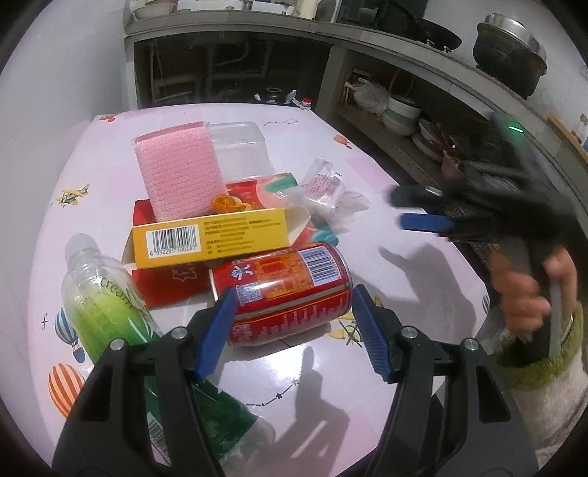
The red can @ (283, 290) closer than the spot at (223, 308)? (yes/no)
No.
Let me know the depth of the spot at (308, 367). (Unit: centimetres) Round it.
16 centimetres or so.
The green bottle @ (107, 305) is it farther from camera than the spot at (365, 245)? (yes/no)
No.
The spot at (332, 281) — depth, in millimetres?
About 142 millimetres from the camera.
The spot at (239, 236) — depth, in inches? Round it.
Roughly 6 inches from the viewpoint.
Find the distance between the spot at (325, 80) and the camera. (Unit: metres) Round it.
About 0.95 metres.
